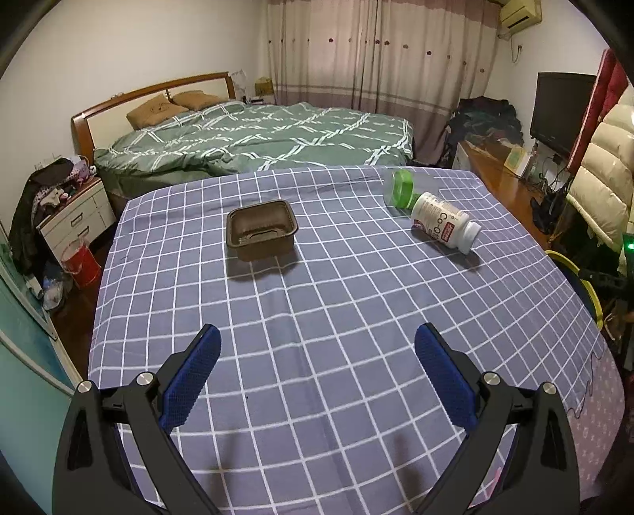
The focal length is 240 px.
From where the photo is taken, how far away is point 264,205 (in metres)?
0.261

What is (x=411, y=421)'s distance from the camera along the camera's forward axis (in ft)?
0.421

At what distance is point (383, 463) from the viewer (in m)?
0.107

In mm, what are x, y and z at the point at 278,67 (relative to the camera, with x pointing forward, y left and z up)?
(2431, 474, 2554)

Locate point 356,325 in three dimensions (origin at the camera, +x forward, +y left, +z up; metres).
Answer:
(0.187, -0.033, -0.051)

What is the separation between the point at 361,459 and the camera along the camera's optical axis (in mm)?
111

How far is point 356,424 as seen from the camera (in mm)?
129

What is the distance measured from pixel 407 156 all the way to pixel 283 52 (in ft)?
8.693

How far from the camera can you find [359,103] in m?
2.463

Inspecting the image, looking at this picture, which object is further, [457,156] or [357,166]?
[457,156]

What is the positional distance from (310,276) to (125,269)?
0.697ft

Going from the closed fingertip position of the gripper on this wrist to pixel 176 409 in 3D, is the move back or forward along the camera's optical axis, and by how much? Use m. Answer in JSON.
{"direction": "back", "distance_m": 0.070}

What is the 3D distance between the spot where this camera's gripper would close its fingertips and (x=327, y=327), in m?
0.058

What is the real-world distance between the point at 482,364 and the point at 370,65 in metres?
3.104

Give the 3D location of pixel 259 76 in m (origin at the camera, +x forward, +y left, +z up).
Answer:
(2.634, 0.766, 2.587)

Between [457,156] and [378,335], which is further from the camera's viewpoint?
[457,156]

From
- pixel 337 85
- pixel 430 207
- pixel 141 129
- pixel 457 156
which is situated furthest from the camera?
pixel 337 85

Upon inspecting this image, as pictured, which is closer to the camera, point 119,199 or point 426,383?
point 426,383

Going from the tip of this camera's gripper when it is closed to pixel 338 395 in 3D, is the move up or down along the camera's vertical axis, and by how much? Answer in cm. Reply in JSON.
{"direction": "down", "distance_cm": 5.5}

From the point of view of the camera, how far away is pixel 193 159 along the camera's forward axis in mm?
904

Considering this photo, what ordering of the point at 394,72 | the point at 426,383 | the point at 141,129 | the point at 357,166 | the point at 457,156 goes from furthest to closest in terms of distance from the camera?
the point at 394,72 > the point at 457,156 > the point at 141,129 > the point at 357,166 > the point at 426,383

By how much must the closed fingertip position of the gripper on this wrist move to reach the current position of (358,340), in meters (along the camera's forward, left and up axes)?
(0.046, -0.033, -0.025)

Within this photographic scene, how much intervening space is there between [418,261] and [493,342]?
0.386 feet

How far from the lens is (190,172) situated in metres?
0.914

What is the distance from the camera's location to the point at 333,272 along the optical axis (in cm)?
22.9

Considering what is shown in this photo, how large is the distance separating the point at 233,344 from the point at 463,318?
201mm

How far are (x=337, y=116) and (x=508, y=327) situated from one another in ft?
6.217
